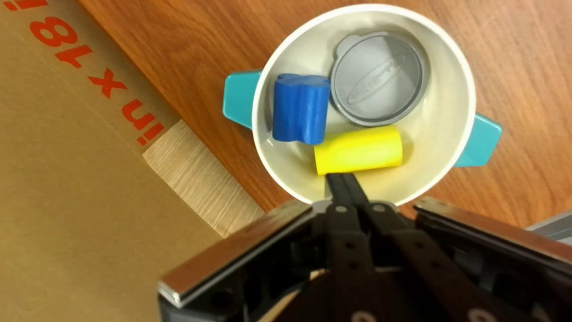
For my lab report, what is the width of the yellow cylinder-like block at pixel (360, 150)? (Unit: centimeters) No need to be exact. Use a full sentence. The real-world width of the yellow cylinder-like block at pixel (360, 150) is close to 3 centimeters.
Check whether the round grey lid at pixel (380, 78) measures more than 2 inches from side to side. Yes
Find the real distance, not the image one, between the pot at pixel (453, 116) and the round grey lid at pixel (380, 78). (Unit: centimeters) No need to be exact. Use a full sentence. Measured point to point, the pot at pixel (453, 116) and the round grey lid at pixel (380, 78) are 6 centimeters apart.
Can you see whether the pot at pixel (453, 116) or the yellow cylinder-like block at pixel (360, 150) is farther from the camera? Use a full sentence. Between the yellow cylinder-like block at pixel (360, 150) and the pot at pixel (453, 116), the one that lies farther from the camera is the yellow cylinder-like block.
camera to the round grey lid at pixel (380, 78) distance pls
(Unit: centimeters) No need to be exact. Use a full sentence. The z-distance from the camera to the round grey lid at pixel (380, 78) is 23 centimeters.
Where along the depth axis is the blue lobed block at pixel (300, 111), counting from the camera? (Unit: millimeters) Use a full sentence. The estimated depth of the blue lobed block at pixel (300, 111) from the camera is 213 millimeters.
